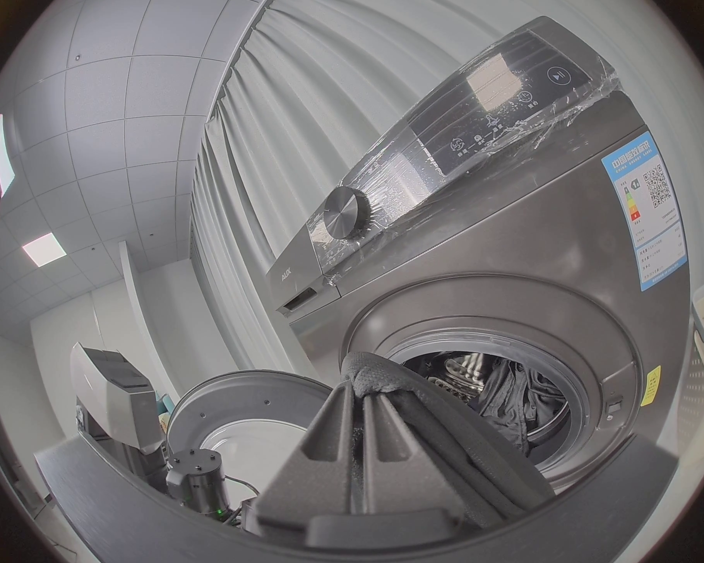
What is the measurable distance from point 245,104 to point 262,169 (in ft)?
2.160

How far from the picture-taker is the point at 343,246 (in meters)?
0.240

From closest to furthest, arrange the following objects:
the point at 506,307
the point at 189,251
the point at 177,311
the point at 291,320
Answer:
the point at 506,307 < the point at 291,320 < the point at 177,311 < the point at 189,251

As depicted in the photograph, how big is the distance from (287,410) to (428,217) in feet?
1.202

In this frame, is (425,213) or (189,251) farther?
(189,251)

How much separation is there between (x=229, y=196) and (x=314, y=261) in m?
1.513

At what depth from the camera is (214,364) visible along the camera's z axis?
300.0 cm

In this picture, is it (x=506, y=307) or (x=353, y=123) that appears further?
(x=353, y=123)

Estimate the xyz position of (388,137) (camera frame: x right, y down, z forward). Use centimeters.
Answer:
(3.7, -14.4, 17.2)

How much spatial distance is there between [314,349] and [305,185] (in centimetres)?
82.7

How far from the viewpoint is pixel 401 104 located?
54.1 centimetres

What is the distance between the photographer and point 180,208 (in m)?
2.396

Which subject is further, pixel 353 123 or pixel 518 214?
pixel 353 123

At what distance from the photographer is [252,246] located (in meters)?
1.287

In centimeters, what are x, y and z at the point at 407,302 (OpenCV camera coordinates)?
(6.5, 2.4, 23.1)

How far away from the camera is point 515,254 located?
0.446ft

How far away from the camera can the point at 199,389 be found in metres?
0.284

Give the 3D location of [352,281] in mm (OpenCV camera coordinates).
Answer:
(1, 1, 259)

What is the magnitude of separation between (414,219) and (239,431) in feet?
1.403

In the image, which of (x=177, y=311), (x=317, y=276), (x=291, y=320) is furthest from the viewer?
(x=177, y=311)

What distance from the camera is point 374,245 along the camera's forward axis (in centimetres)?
21.5

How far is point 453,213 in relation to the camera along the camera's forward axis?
0.156 meters

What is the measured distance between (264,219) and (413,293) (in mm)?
1214
